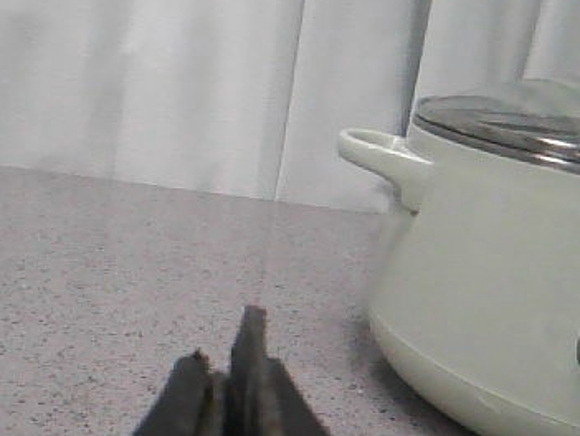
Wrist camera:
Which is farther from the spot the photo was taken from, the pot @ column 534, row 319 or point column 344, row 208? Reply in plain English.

It's point column 344, row 208.

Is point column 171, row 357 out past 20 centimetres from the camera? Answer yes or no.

yes

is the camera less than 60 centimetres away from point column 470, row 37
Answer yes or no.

no

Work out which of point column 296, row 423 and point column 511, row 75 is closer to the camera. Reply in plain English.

point column 296, row 423

